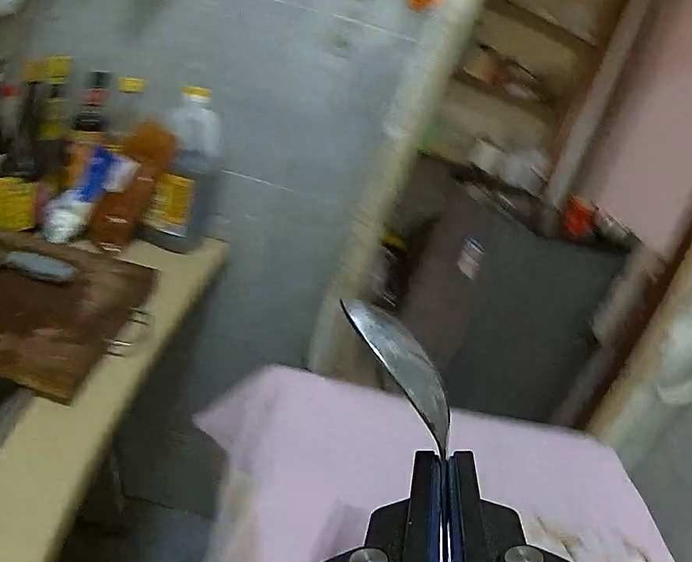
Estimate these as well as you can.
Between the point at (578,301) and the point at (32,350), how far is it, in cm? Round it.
Around 133 cm.
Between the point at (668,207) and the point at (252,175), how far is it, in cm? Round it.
Around 120 cm.
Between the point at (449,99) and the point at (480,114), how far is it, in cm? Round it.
Around 16 cm.
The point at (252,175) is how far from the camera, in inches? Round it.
I'd estimate 31 in.
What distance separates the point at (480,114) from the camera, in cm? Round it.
Its depth is about 203 cm.
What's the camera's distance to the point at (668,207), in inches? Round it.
It's 48 in away.
